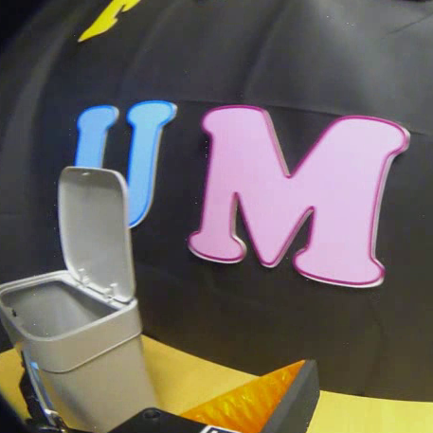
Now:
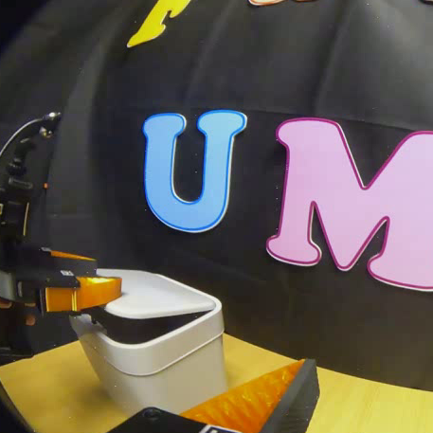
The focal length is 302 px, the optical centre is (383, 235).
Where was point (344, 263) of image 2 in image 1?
[269, 259]
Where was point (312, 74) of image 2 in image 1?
[244, 62]
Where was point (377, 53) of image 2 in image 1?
[311, 41]
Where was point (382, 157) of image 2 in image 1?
[308, 144]
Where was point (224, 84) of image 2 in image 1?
[158, 75]
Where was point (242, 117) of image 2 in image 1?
[171, 108]
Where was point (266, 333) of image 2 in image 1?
[196, 340]
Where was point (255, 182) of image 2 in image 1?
[179, 174]
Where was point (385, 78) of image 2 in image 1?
[316, 64]
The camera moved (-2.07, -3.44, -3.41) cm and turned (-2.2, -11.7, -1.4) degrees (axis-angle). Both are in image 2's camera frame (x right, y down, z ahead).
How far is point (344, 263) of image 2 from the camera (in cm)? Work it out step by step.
In image 1: (269, 259)
Lens distortion: too large to triangulate
Depth ≈ 54.4 cm
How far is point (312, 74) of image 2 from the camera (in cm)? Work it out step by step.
In image 1: (244, 62)
Lens distortion: too large to triangulate
Depth ≈ 46.8 cm
